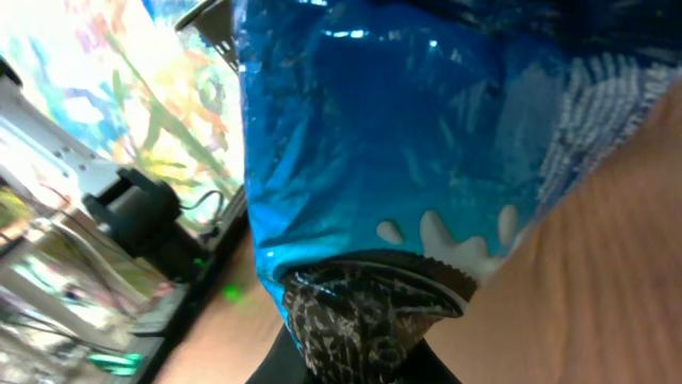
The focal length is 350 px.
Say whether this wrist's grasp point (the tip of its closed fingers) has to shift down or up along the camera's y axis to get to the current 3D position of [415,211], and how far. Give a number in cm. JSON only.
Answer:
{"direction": "up", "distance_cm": 3.1}

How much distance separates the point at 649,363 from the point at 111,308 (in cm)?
52.8

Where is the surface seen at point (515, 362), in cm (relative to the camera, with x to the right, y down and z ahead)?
(11.6, 11.2, 22.4)

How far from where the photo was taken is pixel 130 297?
44.9cm

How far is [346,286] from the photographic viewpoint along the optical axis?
6.3 centimetres

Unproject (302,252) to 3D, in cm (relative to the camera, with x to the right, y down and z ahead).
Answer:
(-0.7, 1.2, 6.7)

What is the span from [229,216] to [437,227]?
0.527 meters

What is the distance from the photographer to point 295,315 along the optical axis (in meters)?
0.065

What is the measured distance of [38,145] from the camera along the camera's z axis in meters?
0.391

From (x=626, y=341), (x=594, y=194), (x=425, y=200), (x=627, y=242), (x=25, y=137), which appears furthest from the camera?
(x=25, y=137)

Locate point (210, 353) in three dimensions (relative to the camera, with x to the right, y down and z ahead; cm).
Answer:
(-13.4, 17.1, 36.1)

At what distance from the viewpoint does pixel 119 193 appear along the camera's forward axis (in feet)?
1.344

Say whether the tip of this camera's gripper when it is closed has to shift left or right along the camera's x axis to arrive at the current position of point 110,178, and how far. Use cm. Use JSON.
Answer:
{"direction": "left", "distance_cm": 27.1}

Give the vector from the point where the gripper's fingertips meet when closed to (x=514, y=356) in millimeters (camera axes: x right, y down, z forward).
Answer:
(117, 75, 132)

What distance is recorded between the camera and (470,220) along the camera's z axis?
60mm

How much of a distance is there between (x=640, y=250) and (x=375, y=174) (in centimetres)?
27.7

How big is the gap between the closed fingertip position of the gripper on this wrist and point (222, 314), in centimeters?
35.2

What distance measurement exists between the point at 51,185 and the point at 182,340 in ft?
0.775

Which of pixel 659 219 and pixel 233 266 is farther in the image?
pixel 233 266

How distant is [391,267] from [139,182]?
0.437 metres

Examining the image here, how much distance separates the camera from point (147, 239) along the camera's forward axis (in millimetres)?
423

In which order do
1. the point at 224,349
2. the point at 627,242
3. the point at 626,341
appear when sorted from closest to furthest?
the point at 626,341
the point at 627,242
the point at 224,349

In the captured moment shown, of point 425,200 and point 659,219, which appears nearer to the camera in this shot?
point 425,200

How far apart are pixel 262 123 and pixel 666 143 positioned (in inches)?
15.00

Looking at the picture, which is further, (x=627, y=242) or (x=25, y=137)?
(x=25, y=137)

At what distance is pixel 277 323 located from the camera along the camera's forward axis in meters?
0.350

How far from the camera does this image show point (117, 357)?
387 millimetres
